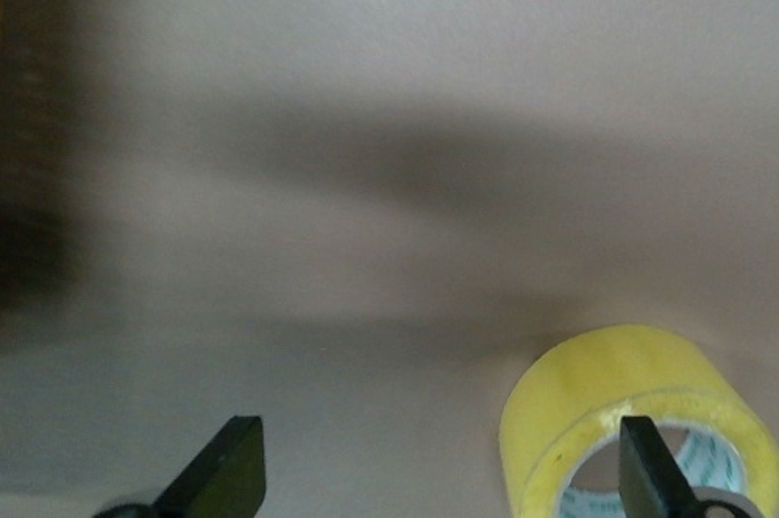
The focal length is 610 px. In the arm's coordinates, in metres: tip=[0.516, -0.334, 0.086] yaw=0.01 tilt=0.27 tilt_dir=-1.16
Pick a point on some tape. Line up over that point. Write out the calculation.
Tape: pixel (620, 373)
Where the gripper would land: (431, 283)
Error right in the image ≈ 0.071 m
Error up in the image ≈ -0.029 m
Image right, in the arm's axes = (cos(yaw), sin(yaw)) = (cos(0.01), sin(0.01)) = (1.000, 0.010)
Image up, in the arm's axes = (-sin(yaw), cos(yaw)) = (-0.010, 1.000)
Move = error right × image right + error up × image up = 0.071 × (1.000, 0.010) + (-0.029) × (-0.010, 1.000) = (0.071, -0.028) m
Target = tip + move = (0.516, -0.334) + (0.071, -0.028) = (0.587, -0.362) m
Distance to move = √(0.071² + (-0.028)²) = 0.076 m
Lined up to begin with (within 0.02 m)? 0.076 ≥ 0.02, so no
